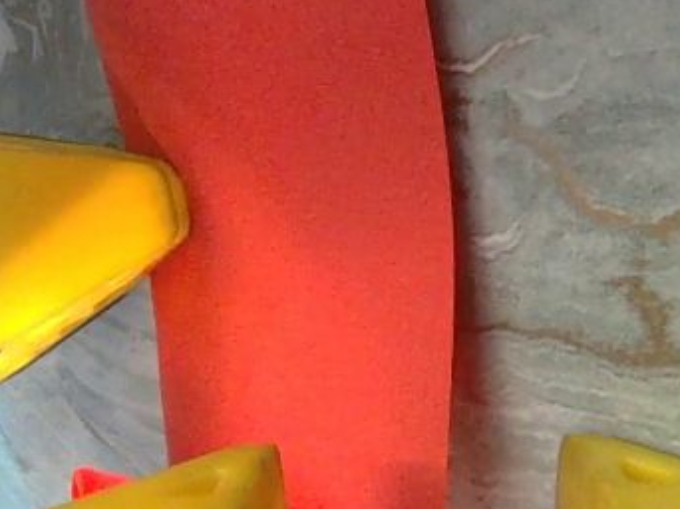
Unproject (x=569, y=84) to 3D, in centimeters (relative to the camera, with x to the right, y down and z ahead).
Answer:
(2.5, -1.8, 8.1)

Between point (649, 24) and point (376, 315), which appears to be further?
point (376, 315)

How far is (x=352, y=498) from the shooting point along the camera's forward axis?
0.128m

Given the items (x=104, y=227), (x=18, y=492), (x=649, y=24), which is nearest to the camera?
(x=649, y=24)

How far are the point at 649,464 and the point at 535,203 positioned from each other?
0.031 metres

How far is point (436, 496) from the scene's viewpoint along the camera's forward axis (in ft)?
0.369

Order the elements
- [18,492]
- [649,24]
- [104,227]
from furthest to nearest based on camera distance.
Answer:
[18,492]
[104,227]
[649,24]

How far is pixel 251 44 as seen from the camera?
11.8 centimetres

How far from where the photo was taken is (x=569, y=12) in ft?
0.256

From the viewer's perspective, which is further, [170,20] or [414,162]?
[170,20]

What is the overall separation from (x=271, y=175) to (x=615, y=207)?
0.059 meters

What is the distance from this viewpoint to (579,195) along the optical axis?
8.4 cm

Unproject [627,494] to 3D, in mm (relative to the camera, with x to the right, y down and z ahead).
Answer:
(28, 23, 75)

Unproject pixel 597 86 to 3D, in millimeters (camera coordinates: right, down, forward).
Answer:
(27, -18, 78)

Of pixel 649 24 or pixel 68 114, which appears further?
pixel 68 114

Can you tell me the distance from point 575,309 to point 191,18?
0.260ft

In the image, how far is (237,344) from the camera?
145 mm

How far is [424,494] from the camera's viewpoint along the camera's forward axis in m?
0.114

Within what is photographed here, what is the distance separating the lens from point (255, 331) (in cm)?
13.9

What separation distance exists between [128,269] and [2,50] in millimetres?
111

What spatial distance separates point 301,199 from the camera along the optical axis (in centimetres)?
11.9

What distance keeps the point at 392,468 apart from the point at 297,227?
39mm
